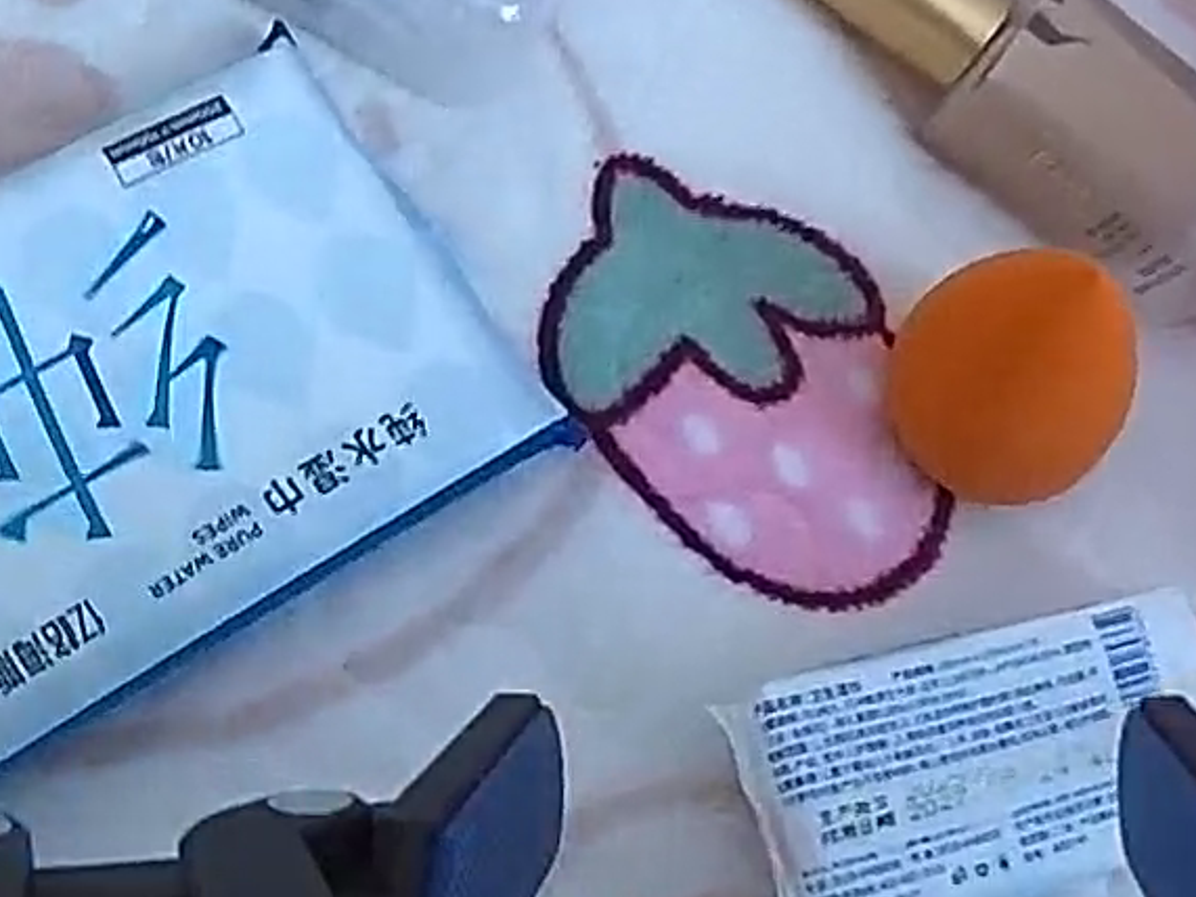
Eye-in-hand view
Input: Assuming grippers parked at each side edge of the image and the closer one picks things up, will the left gripper pick up the orange ball?
Output: no
Input: With a dark bar growing down from the image's top, would the orange ball stay uncovered longer than the white wipes packet at column 918, row 789?
Output: no
Input: Taking image rows numbered from the bottom, is the row of the orange ball minus the row of the white wipes packet at column 918, row 789 negative or positive?
Output: positive
